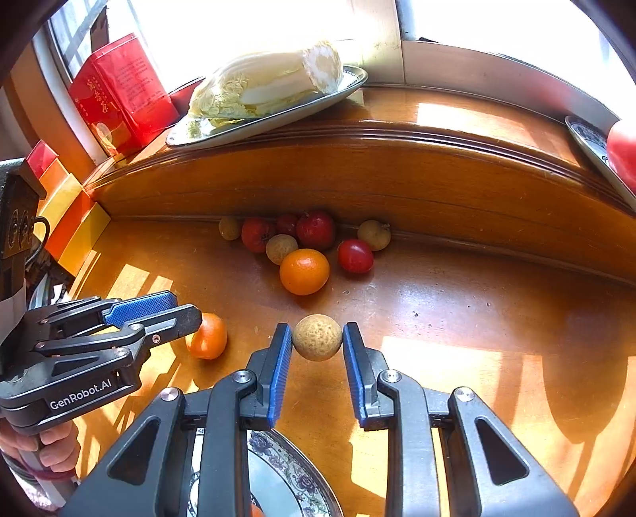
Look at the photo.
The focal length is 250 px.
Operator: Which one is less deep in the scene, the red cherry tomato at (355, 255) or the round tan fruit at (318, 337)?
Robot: The round tan fruit
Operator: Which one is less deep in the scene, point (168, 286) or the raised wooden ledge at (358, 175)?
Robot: The raised wooden ledge at (358, 175)
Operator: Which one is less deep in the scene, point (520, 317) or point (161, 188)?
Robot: Point (520, 317)
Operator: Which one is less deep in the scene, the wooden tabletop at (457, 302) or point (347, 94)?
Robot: Point (347, 94)
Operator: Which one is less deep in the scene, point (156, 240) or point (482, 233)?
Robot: Point (482, 233)
